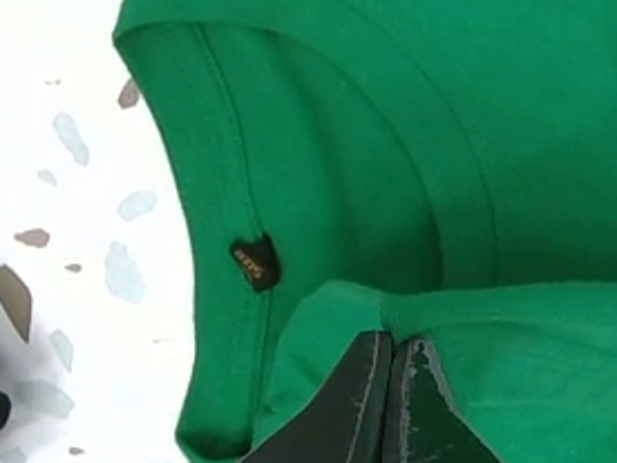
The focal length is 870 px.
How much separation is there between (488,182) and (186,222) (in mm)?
97

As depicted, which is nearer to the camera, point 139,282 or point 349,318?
point 349,318

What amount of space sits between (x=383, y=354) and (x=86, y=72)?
0.181 meters

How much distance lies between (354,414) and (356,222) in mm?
178

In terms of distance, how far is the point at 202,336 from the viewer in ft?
0.975

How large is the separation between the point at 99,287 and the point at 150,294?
0.017 meters

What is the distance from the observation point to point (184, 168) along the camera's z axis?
0.922 ft

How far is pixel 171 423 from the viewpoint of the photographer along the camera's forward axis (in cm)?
31.0

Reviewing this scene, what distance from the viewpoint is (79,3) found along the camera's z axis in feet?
0.899

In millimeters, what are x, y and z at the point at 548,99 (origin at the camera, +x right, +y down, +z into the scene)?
(74, -41, 261)

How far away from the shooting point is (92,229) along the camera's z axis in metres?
0.294

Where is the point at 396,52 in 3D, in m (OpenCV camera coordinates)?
(0.027, -0.054, 0.263)

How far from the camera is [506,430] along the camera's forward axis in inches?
11.35

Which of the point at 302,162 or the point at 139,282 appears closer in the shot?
the point at 302,162

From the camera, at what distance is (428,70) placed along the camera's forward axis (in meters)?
0.263

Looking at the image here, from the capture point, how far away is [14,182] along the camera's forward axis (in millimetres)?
293

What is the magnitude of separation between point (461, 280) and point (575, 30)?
0.284ft

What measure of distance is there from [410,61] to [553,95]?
0.149 feet

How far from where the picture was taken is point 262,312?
290mm

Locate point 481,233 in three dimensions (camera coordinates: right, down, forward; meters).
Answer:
(0.056, 0.001, 0.275)
